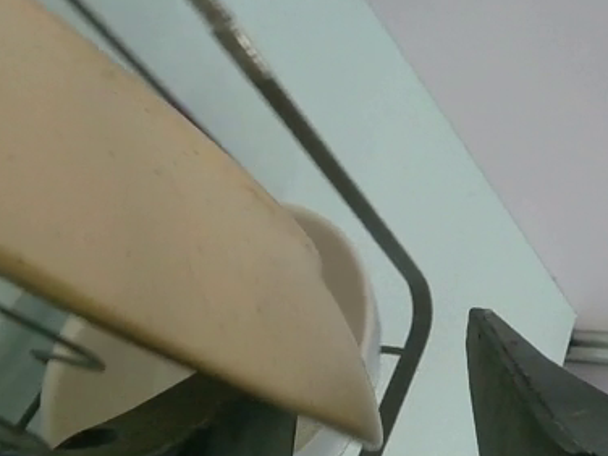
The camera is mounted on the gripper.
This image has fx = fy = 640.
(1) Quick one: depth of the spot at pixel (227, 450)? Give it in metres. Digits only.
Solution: 0.083
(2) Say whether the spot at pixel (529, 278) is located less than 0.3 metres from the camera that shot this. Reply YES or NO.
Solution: NO
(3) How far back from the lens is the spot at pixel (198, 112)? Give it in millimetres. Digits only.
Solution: 326
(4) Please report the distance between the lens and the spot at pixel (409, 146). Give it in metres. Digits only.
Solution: 0.440
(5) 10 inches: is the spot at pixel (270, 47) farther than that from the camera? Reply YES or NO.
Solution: YES
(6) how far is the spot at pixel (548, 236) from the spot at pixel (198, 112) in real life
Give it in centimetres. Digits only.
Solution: 33.1
